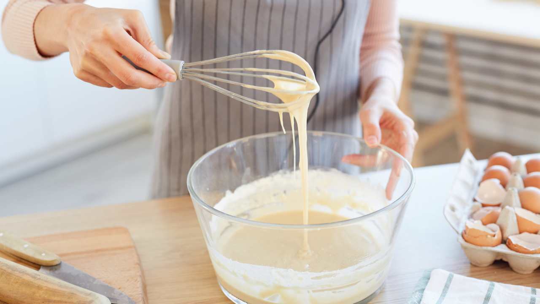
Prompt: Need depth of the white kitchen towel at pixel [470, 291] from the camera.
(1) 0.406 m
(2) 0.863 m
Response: 2

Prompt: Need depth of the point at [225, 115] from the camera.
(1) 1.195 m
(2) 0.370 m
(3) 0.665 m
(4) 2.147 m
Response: 1

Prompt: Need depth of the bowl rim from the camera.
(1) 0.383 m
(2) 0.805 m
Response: 2

